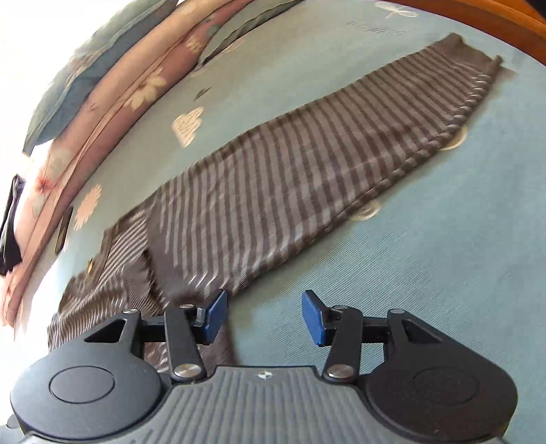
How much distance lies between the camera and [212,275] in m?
0.242

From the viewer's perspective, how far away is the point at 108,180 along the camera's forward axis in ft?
1.842

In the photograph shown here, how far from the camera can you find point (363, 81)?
0.283 m

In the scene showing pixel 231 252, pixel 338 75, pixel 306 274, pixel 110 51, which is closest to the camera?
pixel 306 274

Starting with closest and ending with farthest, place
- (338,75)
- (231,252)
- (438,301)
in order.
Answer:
(438,301), (231,252), (338,75)

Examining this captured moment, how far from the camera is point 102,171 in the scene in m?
0.632

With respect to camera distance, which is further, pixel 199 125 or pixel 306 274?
pixel 199 125

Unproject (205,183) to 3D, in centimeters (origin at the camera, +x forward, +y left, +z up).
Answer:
(31.7, 8.4, 4.9)

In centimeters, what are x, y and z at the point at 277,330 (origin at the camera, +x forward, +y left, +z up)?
(19.7, -0.4, -8.8)

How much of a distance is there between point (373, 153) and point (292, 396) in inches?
8.99

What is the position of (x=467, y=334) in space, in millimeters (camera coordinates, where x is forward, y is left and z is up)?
(127, -134, -74)

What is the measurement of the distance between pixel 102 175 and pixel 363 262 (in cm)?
72.0

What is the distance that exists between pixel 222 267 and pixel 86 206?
0.581 metres

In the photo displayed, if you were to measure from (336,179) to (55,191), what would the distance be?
90.0cm

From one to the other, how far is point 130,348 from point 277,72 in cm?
44.2

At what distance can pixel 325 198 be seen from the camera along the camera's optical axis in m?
0.231

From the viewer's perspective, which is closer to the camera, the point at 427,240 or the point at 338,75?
the point at 427,240

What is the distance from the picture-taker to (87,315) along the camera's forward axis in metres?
0.332

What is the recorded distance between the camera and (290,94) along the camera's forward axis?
338 millimetres

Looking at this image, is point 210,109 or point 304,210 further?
point 210,109

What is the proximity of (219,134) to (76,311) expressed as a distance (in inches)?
16.02

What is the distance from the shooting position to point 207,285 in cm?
23.8

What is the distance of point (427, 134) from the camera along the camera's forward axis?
208mm
